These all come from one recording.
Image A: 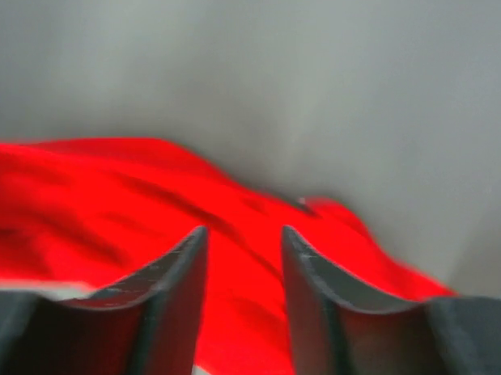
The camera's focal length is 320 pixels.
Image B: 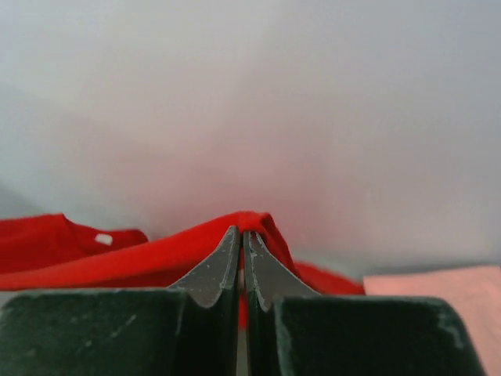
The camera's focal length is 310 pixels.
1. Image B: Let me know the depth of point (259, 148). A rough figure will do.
Around 19 inches
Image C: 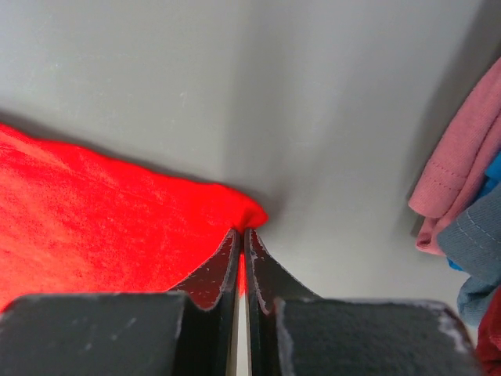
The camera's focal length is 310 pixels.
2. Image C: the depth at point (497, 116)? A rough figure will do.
Around 4 inches
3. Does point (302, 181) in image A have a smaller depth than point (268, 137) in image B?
Yes
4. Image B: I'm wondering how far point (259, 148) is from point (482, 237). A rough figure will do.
Around 16 inches
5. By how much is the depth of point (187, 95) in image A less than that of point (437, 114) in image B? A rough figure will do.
3 inches
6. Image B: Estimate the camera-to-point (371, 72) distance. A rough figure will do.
Around 15 inches
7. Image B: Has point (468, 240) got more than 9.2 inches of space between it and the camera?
Yes
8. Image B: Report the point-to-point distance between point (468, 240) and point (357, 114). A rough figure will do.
Around 12 inches
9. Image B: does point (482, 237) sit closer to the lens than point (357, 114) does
No
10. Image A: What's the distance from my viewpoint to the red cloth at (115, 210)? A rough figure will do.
Around 12 inches
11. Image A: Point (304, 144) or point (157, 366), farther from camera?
Point (304, 144)
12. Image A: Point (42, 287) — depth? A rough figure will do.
Around 13 inches
